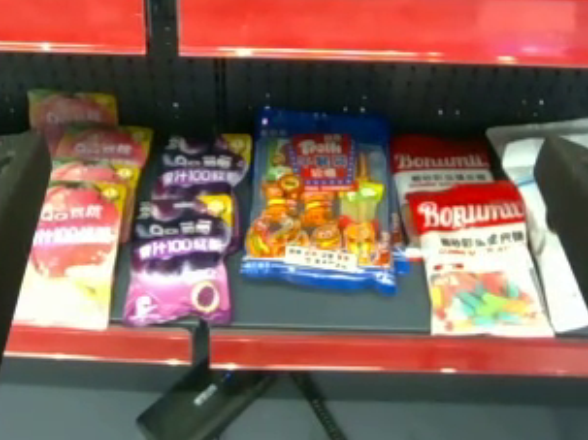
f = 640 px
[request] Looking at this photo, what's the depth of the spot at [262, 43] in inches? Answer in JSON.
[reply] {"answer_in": 13.7}
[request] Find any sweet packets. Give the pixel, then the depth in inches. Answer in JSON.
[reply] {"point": [297, 202], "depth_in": 28.0}
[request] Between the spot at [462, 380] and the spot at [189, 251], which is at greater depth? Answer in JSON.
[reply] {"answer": "spot at [462, 380]"}
